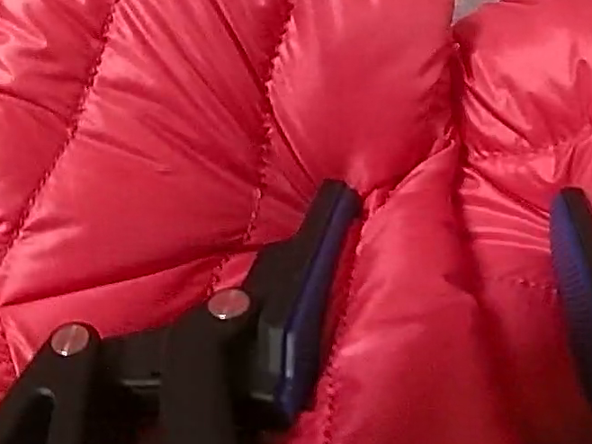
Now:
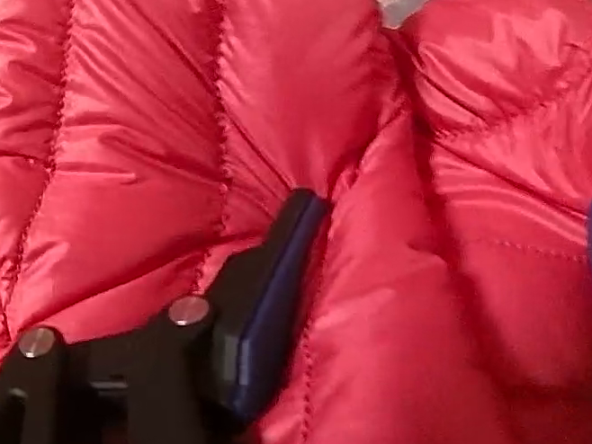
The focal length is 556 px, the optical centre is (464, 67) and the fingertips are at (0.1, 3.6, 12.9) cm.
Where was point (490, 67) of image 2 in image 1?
[546, 86]
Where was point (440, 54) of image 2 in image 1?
[493, 65]
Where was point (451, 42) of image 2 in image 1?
[507, 53]
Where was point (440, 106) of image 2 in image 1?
[484, 124]
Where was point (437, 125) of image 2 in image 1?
[478, 144]
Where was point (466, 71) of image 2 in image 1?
[519, 87]
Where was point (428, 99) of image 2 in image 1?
[472, 115]
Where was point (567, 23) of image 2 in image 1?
out of view
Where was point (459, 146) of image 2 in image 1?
[498, 168]
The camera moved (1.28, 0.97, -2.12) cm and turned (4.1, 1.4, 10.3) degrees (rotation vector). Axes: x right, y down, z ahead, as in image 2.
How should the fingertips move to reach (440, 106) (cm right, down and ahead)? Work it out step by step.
Same point in image 1: (484, 124)
Lens distortion: small
Corrected for the turn = (484, 124) rotated by (-4.1, -1.4, -10.3) degrees = (484, 161)
Parallax in y = 161 - 106 = 55 px
Pixels from centre = 161 - 67 = 94 px
Depth = (focal length * move down - pixels from centre * move ahead) / parallax = (556 * 0.97 - 94 * (-2.12)) / 55 = (539.32 - (-199.28)) / 55 = 738.6 / 55 = 13.4 cm
Right of the camera = (x - centre x) * depth / focal length = (440 - 464) * 13.4 / 556 = -0.6 cm
Down from the camera = (y - centre y) * depth / focal length = (106 - 67) * 13.4 / 556 = 0.9 cm
Offset = (right, down, depth) - fingertips = (-0.6, 0.9, 13.4) - (0.1, 3.6, 12.9) = (-0.7, -2.7, 0.5) cm
Would the fingertips close on that exact spot? no
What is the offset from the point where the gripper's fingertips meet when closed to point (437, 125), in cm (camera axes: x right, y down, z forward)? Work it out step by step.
Same point in image 1: (478, 144)
Lens distortion: small
Corrected for the turn = (478, 144) rotated by (-4.1, -1.4, -10.3) degrees = (482, 182)
Parallax in y = 182 - 125 = 57 px
Pixels from centre = 182 - 67 = 115 px
Depth = (focal length * move down - pixels from centre * move ahead) / parallax = (556 * 0.97 - 115 * (-2.12)) / 57 = (539.32 - (-243.8)) / 57 = 783.12 / 57 = 13.7 cm
Right of the camera = (x - centre x) * depth / focal length = (437 - 464) * 13.7 / 556 = -0.7 cm
Down from the camera = (y - centre y) * depth / focal length = (125 - 67) * 13.7 / 556 = 1.4 cm
Offset = (right, down, depth) - fingertips = (-0.7, 1.4, 13.7) - (0.1, 3.6, 12.9) = (-0.8, -2.2, 0.8) cm
Would the fingertips close on that exact spot? no
